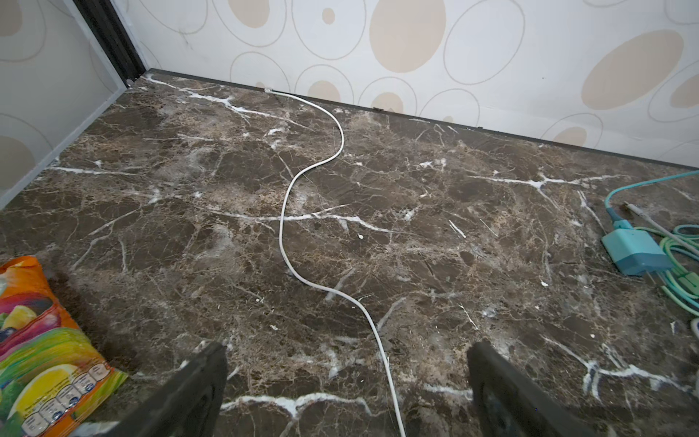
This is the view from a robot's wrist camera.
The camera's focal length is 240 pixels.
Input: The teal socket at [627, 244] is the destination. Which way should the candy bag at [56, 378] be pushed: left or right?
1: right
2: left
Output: 1
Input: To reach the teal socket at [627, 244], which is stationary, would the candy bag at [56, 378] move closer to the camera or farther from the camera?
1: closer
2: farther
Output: 2
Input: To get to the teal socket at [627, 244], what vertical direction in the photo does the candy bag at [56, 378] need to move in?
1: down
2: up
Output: 2
